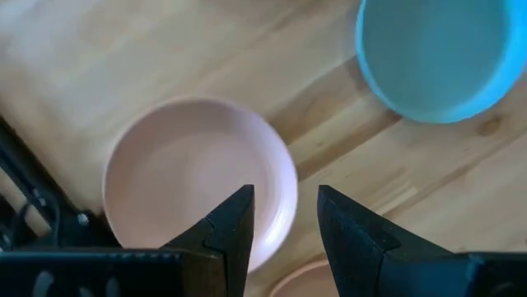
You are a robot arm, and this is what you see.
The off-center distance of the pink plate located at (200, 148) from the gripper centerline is 8.1 centimetres left.
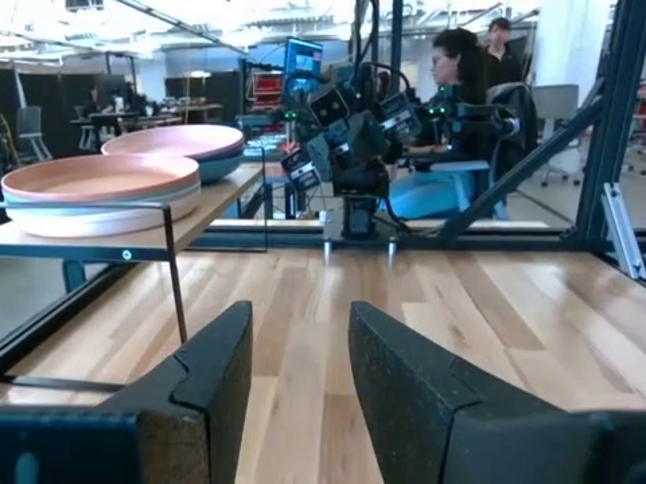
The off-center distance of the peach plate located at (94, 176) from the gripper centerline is 20.5 centimetres left.
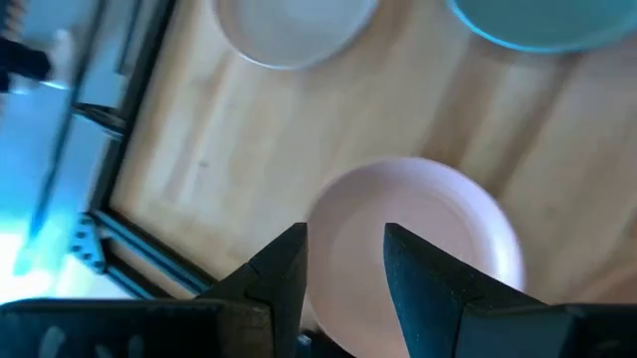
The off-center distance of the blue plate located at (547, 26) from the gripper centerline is 17.5 centimetres right.
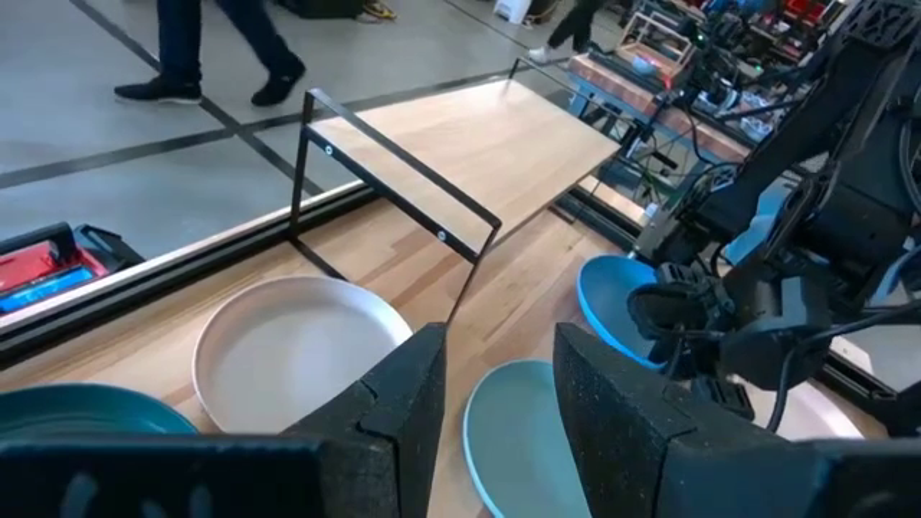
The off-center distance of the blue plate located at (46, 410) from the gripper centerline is 28.2 centimetres left.
